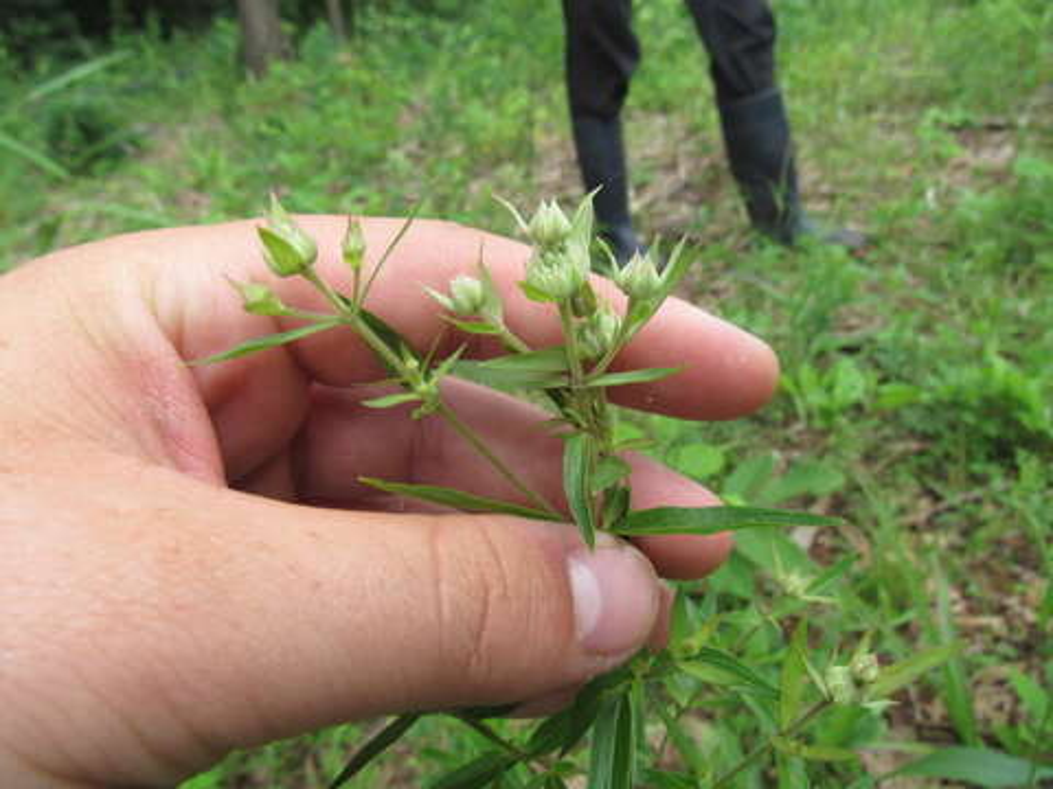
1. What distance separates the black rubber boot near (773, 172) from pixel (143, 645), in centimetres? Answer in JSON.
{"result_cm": 190.6}
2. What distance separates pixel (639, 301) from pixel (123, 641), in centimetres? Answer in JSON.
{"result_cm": 44.4}
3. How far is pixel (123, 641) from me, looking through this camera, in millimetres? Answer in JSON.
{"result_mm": 957}
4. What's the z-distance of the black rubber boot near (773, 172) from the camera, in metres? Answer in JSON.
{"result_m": 2.602}
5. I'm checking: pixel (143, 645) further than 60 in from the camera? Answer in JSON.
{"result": false}
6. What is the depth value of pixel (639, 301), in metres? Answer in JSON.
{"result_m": 0.996}
